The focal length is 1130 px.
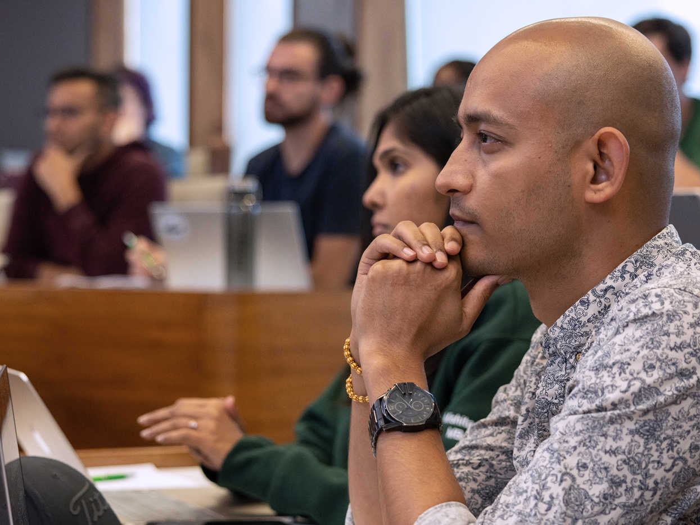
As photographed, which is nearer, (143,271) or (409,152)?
(409,152)

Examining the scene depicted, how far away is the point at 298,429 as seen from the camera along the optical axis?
1.65m

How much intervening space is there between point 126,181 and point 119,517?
2.50 m

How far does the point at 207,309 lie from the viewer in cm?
250

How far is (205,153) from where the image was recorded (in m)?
5.86

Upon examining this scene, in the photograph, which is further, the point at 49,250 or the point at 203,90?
the point at 203,90

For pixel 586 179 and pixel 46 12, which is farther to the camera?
pixel 46 12

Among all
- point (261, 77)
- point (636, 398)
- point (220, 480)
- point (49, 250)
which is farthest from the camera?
point (261, 77)

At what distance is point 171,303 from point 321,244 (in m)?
0.66

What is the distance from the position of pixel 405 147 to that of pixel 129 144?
2.46m

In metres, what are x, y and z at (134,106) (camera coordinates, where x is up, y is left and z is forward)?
(0.73, 1.01, 5.28)

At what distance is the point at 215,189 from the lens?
386 centimetres

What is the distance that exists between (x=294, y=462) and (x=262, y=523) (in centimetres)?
9

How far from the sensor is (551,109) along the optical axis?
2.83 feet

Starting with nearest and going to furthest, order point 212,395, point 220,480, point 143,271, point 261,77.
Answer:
point 220,480
point 212,395
point 143,271
point 261,77

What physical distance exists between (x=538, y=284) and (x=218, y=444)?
2.29ft

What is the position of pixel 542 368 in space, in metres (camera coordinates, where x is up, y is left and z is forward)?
(-0.09, -0.17, 1.02)

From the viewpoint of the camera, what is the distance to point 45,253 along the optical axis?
12.5 feet

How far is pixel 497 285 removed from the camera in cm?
97

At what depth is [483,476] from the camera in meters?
1.05

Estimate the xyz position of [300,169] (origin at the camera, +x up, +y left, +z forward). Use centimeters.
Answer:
(28, 15, 343)

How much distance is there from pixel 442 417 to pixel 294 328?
1.16 meters

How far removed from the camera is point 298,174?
135 inches
